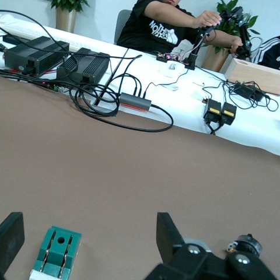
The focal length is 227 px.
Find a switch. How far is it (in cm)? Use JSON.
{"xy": [56, 252], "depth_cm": 26.1}
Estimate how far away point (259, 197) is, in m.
0.474
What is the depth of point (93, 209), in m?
0.374
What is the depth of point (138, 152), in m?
0.514
